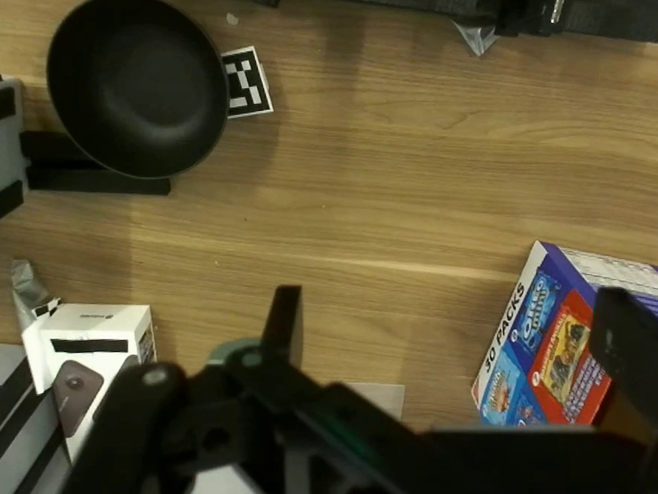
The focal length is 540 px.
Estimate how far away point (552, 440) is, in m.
0.094
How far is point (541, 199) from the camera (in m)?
0.638
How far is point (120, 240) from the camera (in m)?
0.662
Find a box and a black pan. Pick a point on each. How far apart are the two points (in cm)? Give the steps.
Box: at (93, 339), depth ≈ 64.6 cm
Black pan: at (135, 75), depth ≈ 56.9 cm
Gap in the image plane ≈ 30.4 cm
Depth gap = 64.6 - 56.9 = 7.7 cm
Distance = √(gap in the image plane² + depth gap²) = √(30.4² + 7.7²) = 31.4 cm
